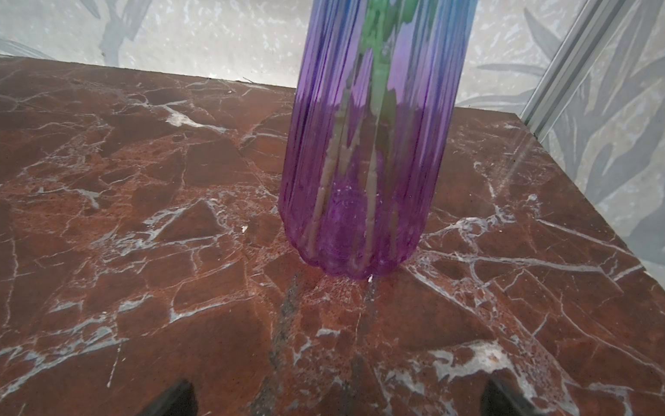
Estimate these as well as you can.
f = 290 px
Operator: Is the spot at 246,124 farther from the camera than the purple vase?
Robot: Yep.
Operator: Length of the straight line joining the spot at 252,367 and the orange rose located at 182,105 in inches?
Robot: Not in frame.
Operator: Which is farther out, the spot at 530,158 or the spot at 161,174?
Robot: spot at 530,158
